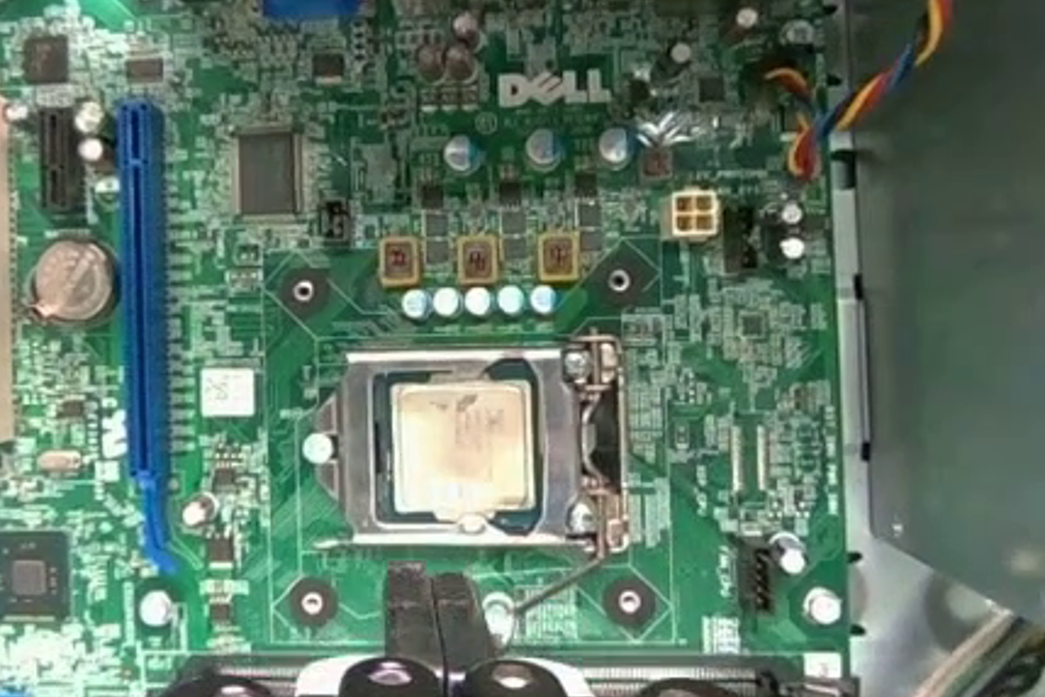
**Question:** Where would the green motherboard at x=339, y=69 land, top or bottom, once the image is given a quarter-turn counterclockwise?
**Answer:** bottom

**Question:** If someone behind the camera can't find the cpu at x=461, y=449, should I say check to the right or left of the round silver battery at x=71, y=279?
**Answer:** right

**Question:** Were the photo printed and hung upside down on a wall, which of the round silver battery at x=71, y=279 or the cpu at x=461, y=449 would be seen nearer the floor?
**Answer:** the round silver battery

